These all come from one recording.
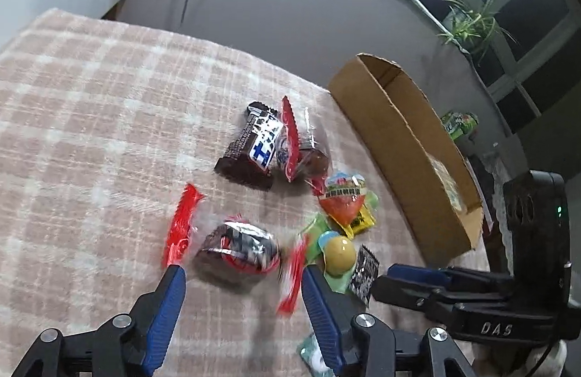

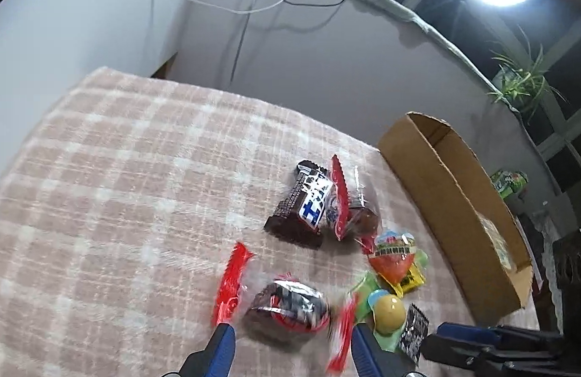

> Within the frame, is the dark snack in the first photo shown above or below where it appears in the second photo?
Above.
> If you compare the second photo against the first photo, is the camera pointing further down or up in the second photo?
Up.
